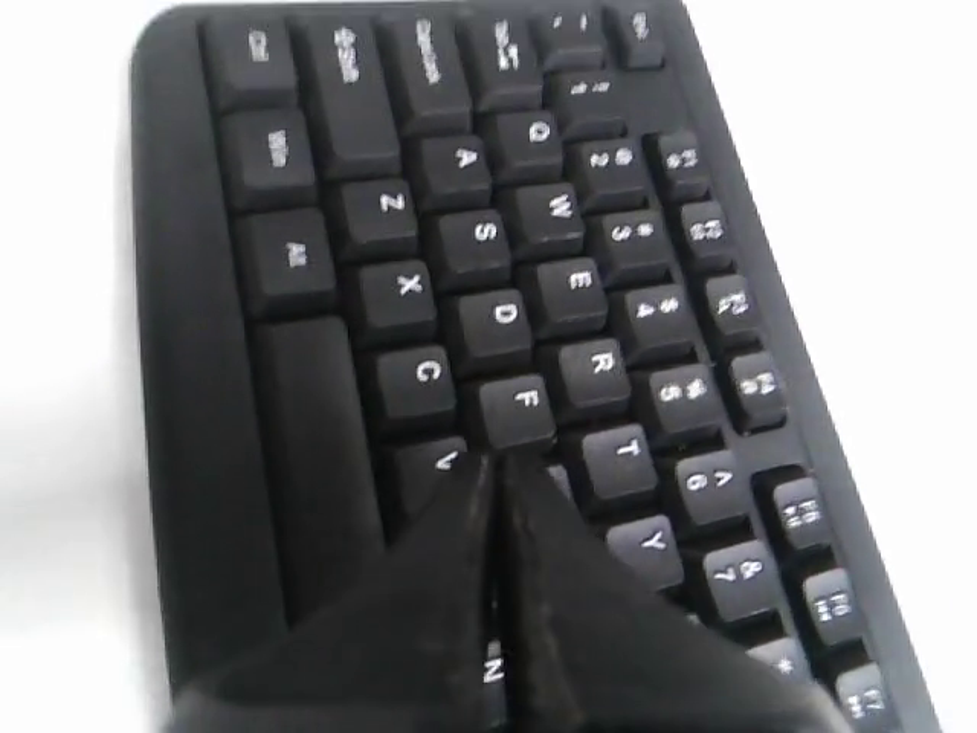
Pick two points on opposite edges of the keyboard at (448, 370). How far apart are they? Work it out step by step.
True span ≈ 14.5 cm
Endpoints: (143, 376), (809, 365)
Span in the image = √((809 − 143)² + (376 − 365)²) = 666 px
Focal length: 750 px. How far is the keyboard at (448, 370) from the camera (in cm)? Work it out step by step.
Depth = focal length × true span ÷ span in the image = 750 × 14.5 ÷ 666 = 16.3 cm
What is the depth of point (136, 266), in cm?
15.6
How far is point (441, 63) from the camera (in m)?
0.17
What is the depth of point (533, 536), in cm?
8.8
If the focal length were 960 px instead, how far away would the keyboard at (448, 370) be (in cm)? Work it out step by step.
Depth = focal length × true span ÷ span in the image = 960 × 14.5 ÷ 666 = 20.9 cm
